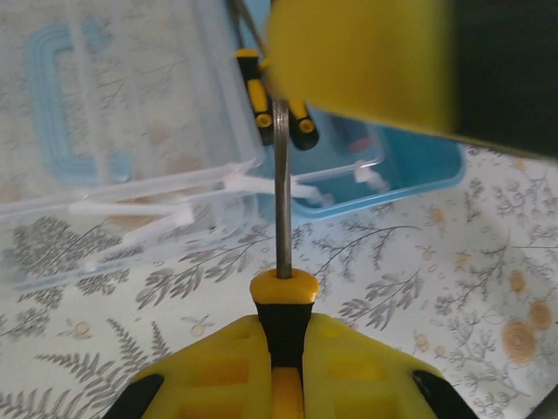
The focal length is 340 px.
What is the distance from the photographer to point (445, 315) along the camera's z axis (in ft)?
0.98

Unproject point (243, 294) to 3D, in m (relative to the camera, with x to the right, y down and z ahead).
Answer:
(-0.028, 0.063, 0.252)

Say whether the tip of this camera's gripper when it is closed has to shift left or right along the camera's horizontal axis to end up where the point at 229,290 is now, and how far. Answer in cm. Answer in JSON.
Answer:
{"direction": "left", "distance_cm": 4.0}

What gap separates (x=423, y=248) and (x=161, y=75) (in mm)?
271

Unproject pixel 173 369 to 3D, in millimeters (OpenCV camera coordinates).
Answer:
(-21, 31, 66)

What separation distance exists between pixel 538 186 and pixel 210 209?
35.8 cm

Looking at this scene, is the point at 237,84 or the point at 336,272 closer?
the point at 237,84

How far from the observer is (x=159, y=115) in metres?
0.27

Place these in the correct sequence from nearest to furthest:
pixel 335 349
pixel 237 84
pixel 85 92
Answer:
pixel 335 349
pixel 237 84
pixel 85 92

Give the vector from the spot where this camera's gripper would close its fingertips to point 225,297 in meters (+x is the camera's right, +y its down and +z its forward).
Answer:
(-0.043, 0.029, 0.155)

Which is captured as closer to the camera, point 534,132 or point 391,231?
point 534,132

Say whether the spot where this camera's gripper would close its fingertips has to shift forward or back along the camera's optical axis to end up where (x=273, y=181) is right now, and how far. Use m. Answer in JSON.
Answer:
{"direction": "forward", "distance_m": 0.067}

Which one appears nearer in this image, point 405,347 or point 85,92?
point 85,92

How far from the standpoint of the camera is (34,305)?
0.700 feet

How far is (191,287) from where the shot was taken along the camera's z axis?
0.798 ft

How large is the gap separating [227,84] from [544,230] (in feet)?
1.24

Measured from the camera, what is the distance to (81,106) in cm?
25.1

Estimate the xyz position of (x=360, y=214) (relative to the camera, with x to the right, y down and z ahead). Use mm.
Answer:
(69, 4, 298)

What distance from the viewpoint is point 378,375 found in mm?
67

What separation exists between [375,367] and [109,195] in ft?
0.35

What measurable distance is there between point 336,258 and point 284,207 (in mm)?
206

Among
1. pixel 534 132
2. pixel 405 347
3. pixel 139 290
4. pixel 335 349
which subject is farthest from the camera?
pixel 405 347

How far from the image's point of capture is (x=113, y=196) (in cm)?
12.6

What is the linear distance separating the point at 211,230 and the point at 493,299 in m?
0.27

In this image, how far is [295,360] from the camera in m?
0.08

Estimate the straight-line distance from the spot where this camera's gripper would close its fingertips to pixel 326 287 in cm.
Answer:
18.4

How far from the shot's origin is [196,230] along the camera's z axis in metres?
0.25
